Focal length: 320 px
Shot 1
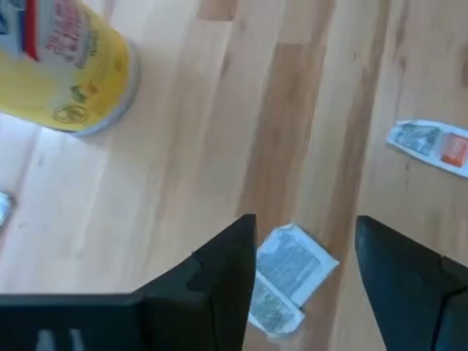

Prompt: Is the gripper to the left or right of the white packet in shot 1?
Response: Left

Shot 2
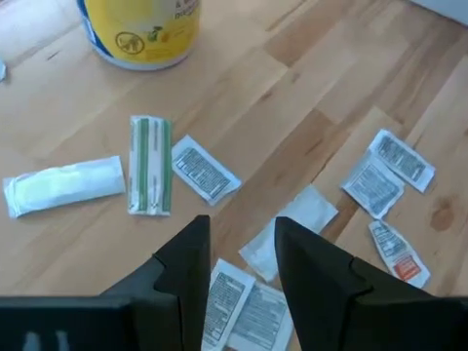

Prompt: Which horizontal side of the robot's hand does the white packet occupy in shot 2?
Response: Left

